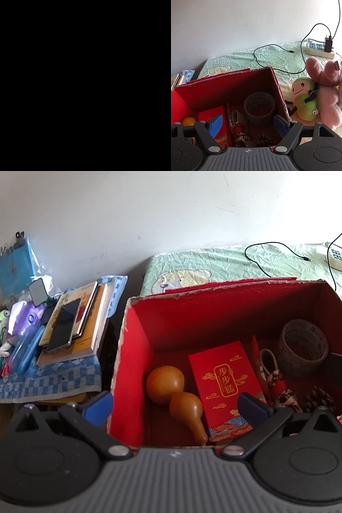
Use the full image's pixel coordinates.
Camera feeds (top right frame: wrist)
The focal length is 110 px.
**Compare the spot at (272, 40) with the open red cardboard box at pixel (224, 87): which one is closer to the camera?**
The open red cardboard box at pixel (224, 87).

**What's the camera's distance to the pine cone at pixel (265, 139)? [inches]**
About 8.6 inches.

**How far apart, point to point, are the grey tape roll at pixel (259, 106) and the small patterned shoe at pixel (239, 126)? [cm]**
About 10.3 centimeters.

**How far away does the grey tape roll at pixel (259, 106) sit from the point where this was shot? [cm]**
About 33.6 centimeters.

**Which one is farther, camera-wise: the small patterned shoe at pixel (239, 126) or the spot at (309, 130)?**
The small patterned shoe at pixel (239, 126).

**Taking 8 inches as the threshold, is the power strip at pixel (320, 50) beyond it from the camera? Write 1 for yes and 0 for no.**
1

